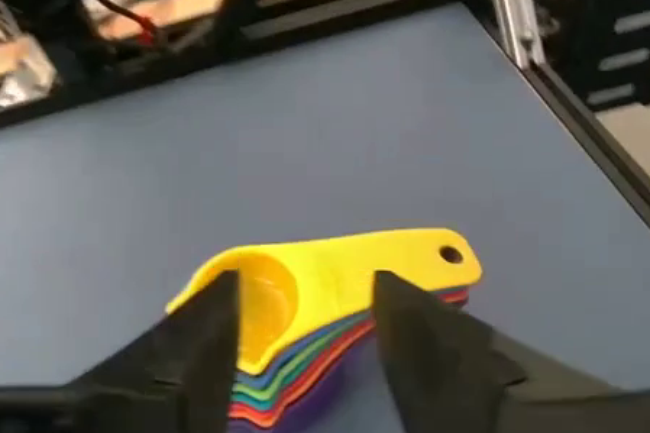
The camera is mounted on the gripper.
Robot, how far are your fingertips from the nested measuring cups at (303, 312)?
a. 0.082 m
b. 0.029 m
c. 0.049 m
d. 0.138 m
a. 0.082 m
